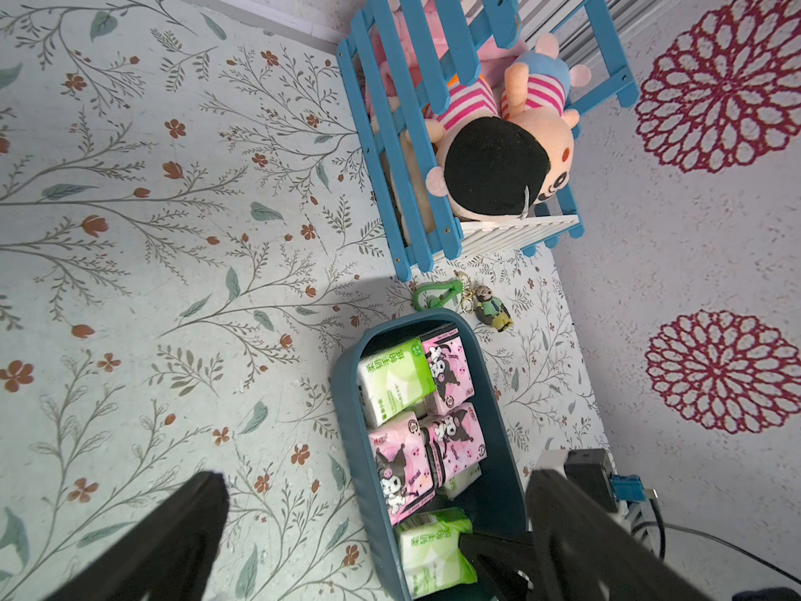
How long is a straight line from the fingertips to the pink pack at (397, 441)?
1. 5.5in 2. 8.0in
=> 2. 8.0in
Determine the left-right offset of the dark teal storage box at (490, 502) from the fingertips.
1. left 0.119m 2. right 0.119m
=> 2. right 0.119m
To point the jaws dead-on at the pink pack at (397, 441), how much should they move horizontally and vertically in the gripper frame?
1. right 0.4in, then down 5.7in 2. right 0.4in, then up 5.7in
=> 1. right 0.4in, then down 5.7in
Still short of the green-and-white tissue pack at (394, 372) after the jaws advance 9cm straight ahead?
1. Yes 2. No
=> 1. Yes
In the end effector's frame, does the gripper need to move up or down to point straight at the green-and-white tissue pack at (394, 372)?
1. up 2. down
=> 2. down
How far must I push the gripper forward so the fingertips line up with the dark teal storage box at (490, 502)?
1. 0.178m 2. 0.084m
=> 1. 0.178m
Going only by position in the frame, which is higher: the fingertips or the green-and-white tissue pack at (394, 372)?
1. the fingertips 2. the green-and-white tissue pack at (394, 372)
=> 2. the green-and-white tissue pack at (394, 372)
